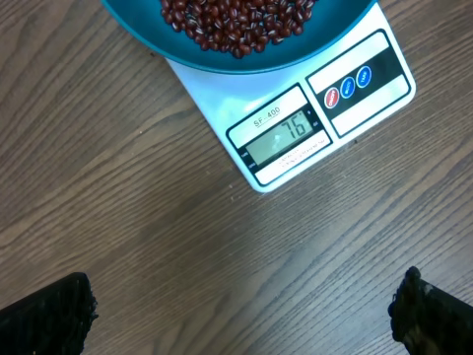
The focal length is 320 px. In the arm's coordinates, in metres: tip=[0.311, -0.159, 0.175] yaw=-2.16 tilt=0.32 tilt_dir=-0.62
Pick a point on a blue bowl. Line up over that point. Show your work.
Blue bowl: at (339, 14)
Where the gripper would land: (246, 187)
Offset right in the image ≈ 0.054 m
Offset up in the image ≈ 0.118 m
Image right, in the arm's axes = (cos(yaw), sin(yaw)) = (cos(-2.16), sin(-2.16)) = (-0.556, -0.831)
Image up, in the arm's axes = (-sin(yaw), cos(yaw)) = (0.831, -0.556)
Move = offset right * image right + offset up * image up = 0.054 * (-0.556, -0.831) + 0.118 * (0.831, -0.556) = (0.068, -0.110) m
Goal = tip + move = (0.311, -0.159) + (0.068, -0.110) = (0.379, -0.269) m
Length of the move = sqrt(0.068^2 + (-0.110)^2) = 0.129 m
Lined up before the move (within 0.02 m)? 0.129 >= 0.02, so no
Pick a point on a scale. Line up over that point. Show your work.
Scale: at (286, 113)
Where the gripper would land: (246, 187)
Offset right in the image ≈ 0.030 m
Offset up in the image ≈ 0.062 m
Image right, in the arm's axes = (cos(yaw), sin(yaw)) = (cos(-2.16), sin(-2.16)) = (-0.556, -0.831)
Image up, in the arm's axes = (-sin(yaw), cos(yaw)) = (0.831, -0.556)
Move = offset right * image right + offset up * image up = 0.030 * (-0.556, -0.831) + 0.062 * (0.831, -0.556) = (0.035, -0.059) m
Goal = tip + move = (0.311, -0.159) + (0.035, -0.059) = (0.346, -0.218) m
Length of the move = sqrt(0.035^2 + (-0.059)^2) = 0.069 m
Lined up before the move (within 0.02 m)? 0.069 >= 0.02, so no
